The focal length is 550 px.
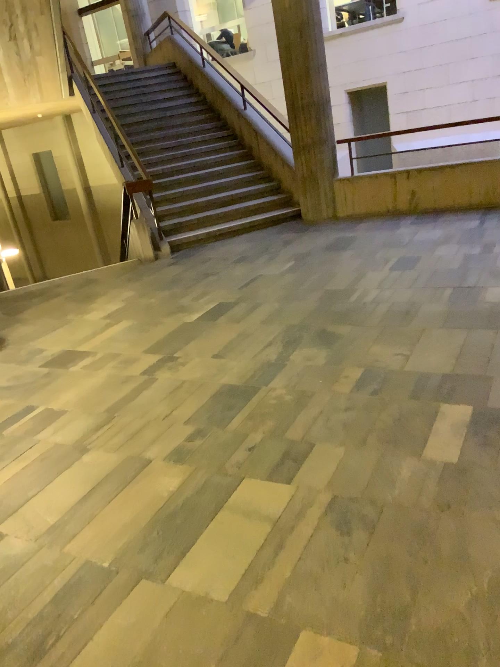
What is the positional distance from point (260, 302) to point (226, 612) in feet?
9.93

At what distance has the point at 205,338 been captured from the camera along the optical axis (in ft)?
13.1

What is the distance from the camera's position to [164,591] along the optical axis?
187 cm

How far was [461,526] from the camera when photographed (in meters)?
1.90

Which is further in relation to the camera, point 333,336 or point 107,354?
point 107,354

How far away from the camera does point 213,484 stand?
2.37 metres

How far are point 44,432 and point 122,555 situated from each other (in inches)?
49.3

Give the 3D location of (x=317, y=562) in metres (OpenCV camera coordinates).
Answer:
(0.23, 0.80, 1.86)

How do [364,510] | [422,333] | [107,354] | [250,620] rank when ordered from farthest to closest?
[107,354] > [422,333] > [364,510] > [250,620]

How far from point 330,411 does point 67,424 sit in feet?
4.86

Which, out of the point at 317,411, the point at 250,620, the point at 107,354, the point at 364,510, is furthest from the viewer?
the point at 107,354

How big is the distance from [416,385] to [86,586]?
1.80m

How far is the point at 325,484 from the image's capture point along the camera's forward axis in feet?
7.34

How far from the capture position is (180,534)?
2119mm

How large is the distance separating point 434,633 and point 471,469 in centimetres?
77

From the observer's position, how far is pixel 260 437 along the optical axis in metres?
2.66

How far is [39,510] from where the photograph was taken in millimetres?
2432

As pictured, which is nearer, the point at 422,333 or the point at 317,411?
the point at 317,411

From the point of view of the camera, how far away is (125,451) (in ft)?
9.05

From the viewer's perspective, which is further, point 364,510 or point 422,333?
point 422,333

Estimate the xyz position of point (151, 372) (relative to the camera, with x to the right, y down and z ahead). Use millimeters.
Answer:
(-636, 301, 3604)

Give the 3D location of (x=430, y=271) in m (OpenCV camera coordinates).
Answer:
(1.47, -0.45, 4.52)

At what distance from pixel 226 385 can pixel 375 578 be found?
1.64 metres
